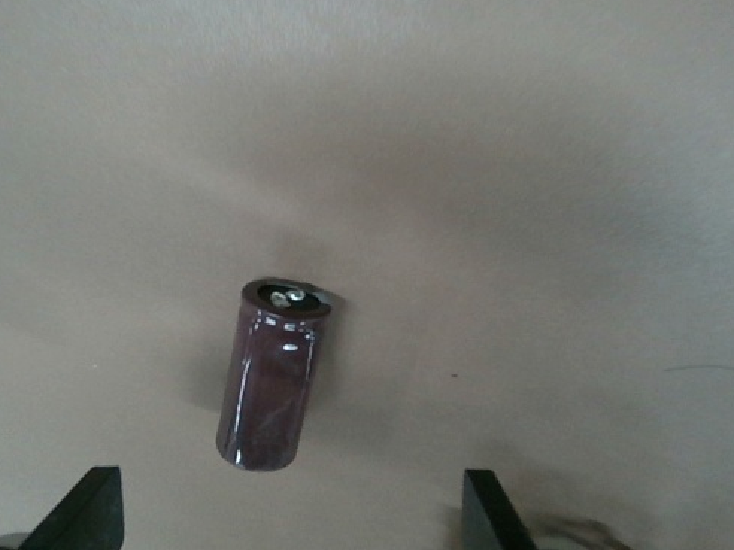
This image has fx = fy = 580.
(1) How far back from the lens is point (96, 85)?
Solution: around 18 centimeters
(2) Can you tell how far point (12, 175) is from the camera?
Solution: around 19 centimeters
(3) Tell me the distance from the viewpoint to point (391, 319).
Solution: around 21 centimeters
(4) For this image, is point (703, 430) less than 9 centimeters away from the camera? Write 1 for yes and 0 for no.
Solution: 0
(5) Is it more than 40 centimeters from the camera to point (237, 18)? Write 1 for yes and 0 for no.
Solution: 0
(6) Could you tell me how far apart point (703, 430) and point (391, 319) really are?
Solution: around 12 centimeters
